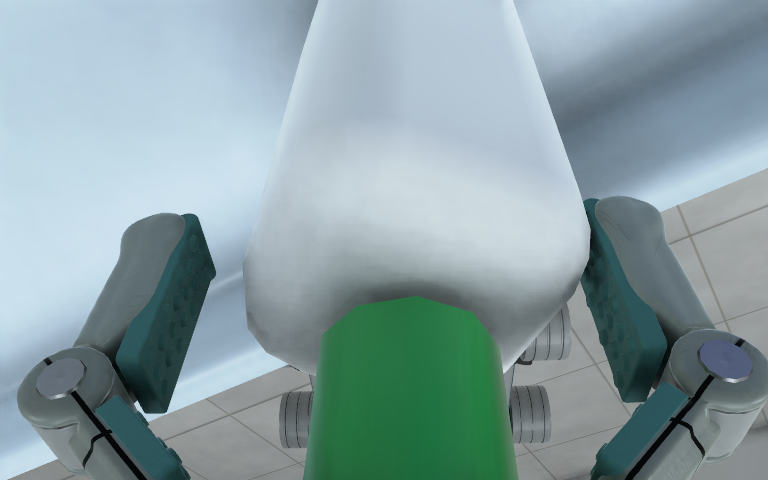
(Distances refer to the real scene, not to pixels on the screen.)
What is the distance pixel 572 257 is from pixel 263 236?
0.049m

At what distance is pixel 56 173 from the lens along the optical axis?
22.8cm

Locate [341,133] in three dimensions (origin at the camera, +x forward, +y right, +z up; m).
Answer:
(0.090, -0.006, 0.015)

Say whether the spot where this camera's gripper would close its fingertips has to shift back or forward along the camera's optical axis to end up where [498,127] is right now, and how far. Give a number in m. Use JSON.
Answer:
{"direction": "back", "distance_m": 0.019}

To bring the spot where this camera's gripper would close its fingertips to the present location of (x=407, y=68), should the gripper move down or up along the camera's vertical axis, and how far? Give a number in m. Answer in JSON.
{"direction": "up", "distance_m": 0.027}

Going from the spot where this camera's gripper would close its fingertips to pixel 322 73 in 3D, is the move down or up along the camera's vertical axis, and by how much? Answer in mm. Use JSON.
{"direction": "up", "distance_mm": 27}

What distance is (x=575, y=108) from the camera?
20.6cm

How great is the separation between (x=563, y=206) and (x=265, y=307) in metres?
0.051

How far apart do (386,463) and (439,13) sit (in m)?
0.094

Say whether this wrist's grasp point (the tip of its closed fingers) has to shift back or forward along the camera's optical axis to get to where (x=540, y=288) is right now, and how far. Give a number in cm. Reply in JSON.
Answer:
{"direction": "back", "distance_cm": 2.5}

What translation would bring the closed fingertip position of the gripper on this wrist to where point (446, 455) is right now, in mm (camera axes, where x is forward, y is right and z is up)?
(-50, 6, -26)

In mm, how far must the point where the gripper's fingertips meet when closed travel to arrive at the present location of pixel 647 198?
92

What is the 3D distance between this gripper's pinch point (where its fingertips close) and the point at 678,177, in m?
0.096

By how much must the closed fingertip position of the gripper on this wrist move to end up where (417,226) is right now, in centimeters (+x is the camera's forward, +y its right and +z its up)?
(-3.2, 0.4, 0.1)

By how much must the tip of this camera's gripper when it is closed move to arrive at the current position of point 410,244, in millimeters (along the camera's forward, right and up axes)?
(-31, 3, -2)

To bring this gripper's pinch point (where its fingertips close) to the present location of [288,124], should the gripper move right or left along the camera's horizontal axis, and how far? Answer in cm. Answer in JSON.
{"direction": "left", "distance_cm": 1.7}

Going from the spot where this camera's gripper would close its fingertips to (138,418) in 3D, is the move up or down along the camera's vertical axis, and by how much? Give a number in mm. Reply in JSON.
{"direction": "down", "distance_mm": 25}

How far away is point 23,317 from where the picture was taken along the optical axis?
0.923 ft

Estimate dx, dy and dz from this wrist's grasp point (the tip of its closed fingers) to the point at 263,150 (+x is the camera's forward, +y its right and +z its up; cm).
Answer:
(10.0, -4.4, 3.0)

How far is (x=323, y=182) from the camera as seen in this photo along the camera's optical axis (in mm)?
88
